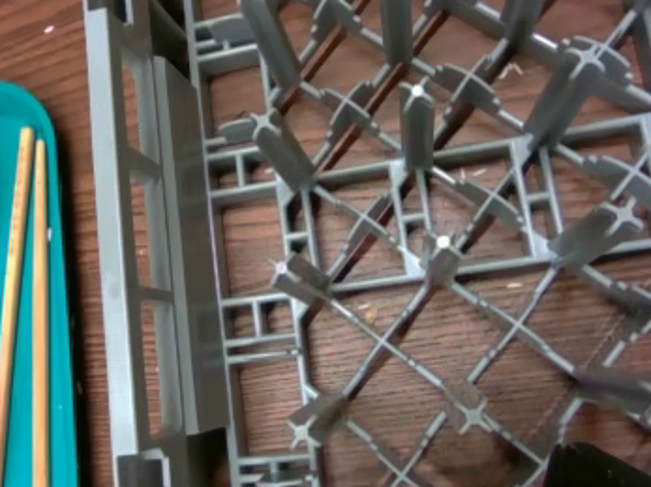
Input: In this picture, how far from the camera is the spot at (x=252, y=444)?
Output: The spot at (x=252, y=444) sits about 27.7 cm away.
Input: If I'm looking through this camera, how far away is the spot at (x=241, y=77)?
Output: Roughly 31.4 cm.
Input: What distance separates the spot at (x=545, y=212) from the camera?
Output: It's about 27.3 cm away.
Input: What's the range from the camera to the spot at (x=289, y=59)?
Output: Roughly 26.7 cm from the viewpoint.
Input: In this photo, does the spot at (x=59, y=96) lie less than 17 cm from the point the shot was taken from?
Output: Nope.
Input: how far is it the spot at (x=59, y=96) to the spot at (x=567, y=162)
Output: They're about 26.5 cm apart.
